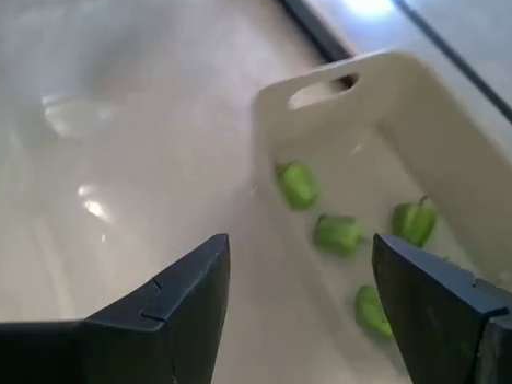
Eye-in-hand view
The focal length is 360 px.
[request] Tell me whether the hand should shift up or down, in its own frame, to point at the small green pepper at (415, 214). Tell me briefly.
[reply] Go down.
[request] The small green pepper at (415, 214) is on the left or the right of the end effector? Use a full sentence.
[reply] Horizontally, the small green pepper at (415, 214) is offset from the gripper to the right.
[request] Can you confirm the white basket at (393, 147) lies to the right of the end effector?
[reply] yes
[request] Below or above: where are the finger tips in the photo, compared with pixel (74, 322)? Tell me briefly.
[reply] The finger tips appear above pixel (74, 322) in the photo.
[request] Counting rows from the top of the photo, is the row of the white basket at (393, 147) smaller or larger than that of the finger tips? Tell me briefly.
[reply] The row number is smaller for the white basket at (393, 147).
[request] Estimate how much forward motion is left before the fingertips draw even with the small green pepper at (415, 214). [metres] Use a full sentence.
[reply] Counting only the direction the gripper points, the small green pepper at (415, 214) is ahead of the jaw tips by 0.14 metres.
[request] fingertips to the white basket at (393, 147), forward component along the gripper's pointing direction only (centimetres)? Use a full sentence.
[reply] The approach-axis offset between the TCP and the white basket at (393, 147) is 20 centimetres.
